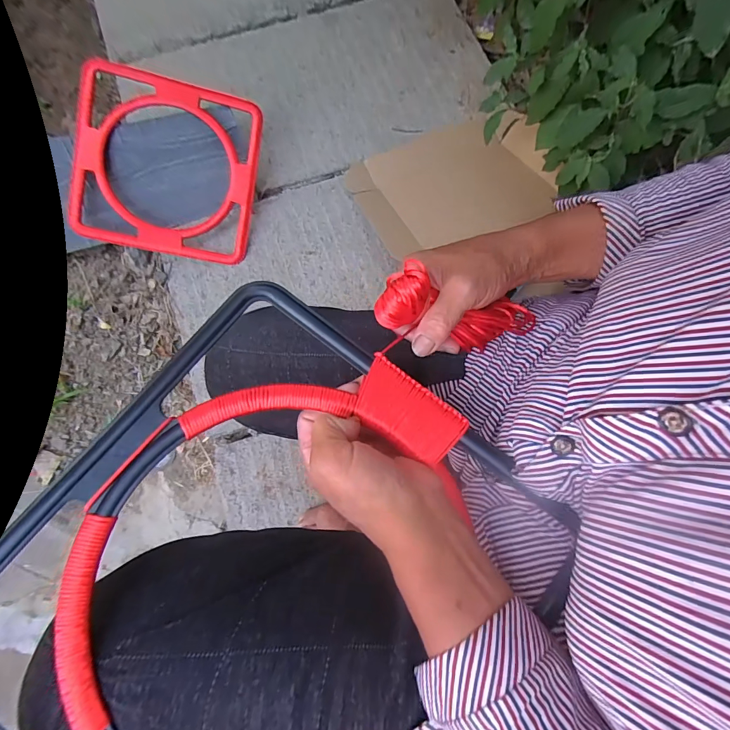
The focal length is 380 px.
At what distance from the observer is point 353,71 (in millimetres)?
901

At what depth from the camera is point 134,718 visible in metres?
0.226

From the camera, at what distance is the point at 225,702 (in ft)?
0.760

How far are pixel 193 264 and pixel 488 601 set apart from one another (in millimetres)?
793

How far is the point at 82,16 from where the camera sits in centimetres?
101.7

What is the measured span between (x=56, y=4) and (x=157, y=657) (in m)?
1.579

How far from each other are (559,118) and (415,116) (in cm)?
37.9

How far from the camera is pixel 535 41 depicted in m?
0.523

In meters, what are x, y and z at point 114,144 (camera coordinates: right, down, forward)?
(-0.493, -0.434, 0.751)

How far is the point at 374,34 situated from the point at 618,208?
92.3cm

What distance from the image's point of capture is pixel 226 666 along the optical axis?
0.240 meters

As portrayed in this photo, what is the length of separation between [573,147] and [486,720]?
68.1 cm

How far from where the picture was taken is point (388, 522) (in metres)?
0.229

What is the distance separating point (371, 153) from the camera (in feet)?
2.852

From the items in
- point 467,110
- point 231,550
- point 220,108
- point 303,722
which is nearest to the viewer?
point 303,722

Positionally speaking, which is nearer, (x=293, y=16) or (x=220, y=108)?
(x=220, y=108)

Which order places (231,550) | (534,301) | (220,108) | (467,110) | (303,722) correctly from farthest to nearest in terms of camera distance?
(467,110) → (220,108) → (534,301) → (231,550) → (303,722)

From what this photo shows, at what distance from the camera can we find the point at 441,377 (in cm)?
34.7

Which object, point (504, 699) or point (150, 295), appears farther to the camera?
point (150, 295)

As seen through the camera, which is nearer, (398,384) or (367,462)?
(367,462)

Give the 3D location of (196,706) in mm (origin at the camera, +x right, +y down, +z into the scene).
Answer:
(-101, 205, 229)

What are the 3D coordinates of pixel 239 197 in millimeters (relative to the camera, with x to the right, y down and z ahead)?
(-262, -349, 793)

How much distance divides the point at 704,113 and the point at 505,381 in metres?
0.472
